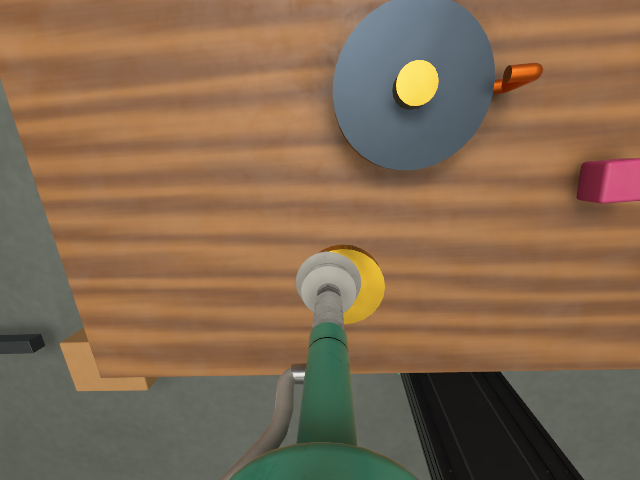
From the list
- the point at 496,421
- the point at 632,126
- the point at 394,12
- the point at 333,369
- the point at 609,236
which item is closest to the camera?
the point at 333,369

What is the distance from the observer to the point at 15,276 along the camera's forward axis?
139.1cm

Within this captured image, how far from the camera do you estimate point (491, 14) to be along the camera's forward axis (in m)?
0.33

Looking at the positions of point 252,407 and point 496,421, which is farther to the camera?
point 252,407

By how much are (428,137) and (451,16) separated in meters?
0.12

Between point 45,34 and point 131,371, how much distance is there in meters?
0.52

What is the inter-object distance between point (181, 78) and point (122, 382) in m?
1.41

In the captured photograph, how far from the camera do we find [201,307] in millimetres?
453

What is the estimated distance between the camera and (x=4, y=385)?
158.8 centimetres

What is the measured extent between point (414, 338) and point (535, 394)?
4.766ft

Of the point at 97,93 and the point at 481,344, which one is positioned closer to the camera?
the point at 97,93

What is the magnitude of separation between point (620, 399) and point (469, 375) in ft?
3.98

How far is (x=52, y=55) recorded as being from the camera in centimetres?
36.6

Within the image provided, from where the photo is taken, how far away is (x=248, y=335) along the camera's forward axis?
46.2 centimetres

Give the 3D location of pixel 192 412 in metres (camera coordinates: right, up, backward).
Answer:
(-0.713, -0.964, -1.554)

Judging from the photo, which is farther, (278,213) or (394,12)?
(278,213)

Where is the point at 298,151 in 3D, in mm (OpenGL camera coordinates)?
(-29, 121, -379)

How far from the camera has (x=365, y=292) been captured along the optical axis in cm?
18.9

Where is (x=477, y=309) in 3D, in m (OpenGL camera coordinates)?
(0.240, -0.106, -0.424)

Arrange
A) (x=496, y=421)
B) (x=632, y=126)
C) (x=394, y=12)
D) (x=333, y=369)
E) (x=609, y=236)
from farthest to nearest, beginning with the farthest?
(x=496, y=421)
(x=609, y=236)
(x=632, y=126)
(x=394, y=12)
(x=333, y=369)

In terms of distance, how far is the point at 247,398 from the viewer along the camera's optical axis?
1.50m

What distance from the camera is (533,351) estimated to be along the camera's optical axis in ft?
1.43

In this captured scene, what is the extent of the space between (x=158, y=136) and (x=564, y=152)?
1.774ft
